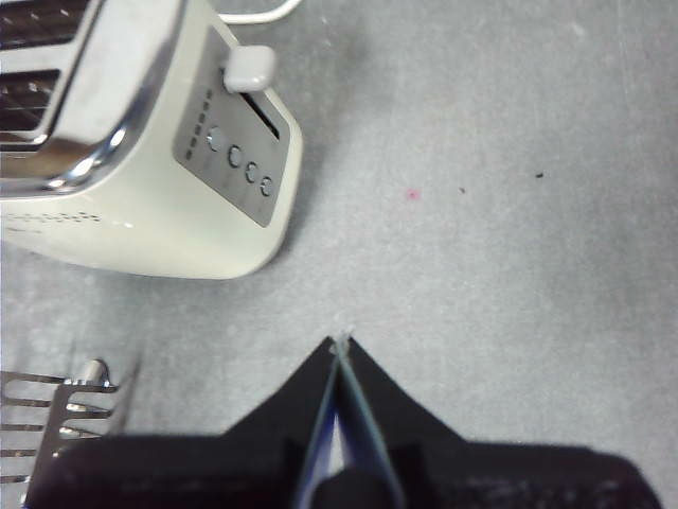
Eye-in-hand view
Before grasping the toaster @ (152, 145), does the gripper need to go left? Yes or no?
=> yes
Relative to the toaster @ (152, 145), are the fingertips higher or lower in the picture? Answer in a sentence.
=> In the picture, the fingertips appear lower than the toaster @ (152, 145).
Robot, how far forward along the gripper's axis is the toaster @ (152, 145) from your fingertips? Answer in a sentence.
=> Along the tool axis, the toaster @ (152, 145) sits beyond the tool tip by 0.118 meters.
